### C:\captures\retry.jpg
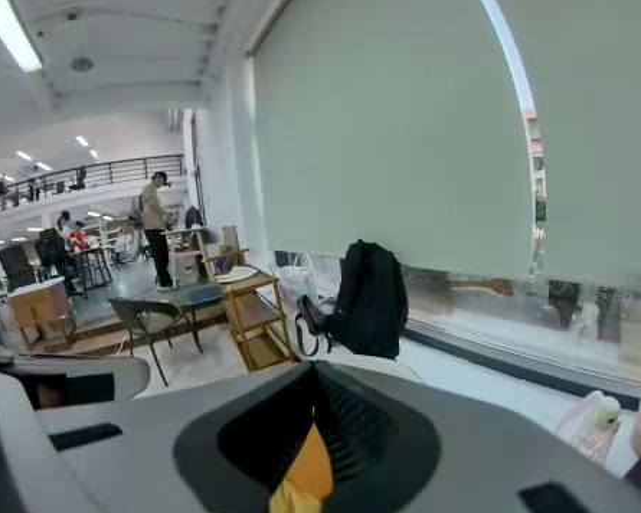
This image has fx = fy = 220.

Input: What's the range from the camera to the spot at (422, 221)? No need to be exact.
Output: 0.73m
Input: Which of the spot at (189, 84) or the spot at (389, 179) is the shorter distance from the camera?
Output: The spot at (389, 179)
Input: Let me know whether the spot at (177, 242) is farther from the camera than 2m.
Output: Yes
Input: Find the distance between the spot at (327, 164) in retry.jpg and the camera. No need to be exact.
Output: 1.05m
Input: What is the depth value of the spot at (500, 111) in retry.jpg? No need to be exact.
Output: 0.44m
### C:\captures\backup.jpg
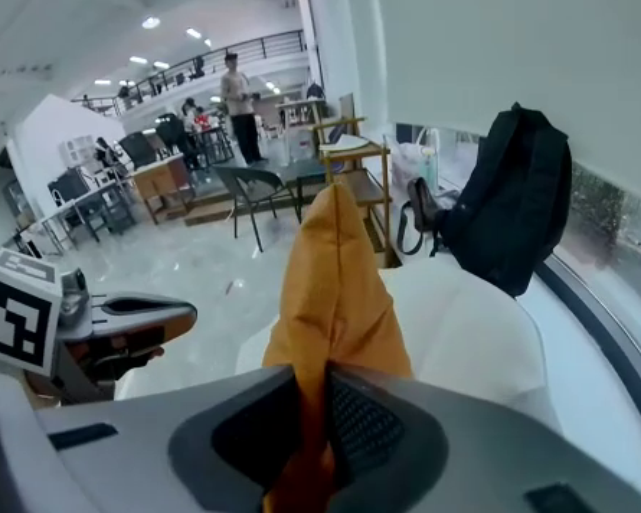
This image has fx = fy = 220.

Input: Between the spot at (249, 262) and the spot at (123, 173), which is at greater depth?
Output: The spot at (123, 173)
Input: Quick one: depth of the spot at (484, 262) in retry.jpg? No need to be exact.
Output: 0.60m
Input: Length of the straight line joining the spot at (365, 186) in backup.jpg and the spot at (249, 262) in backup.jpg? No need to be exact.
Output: 0.92m
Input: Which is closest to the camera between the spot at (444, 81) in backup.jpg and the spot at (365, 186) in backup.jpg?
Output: The spot at (444, 81) in backup.jpg
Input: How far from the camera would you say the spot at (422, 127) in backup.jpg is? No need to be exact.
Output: 1.06m
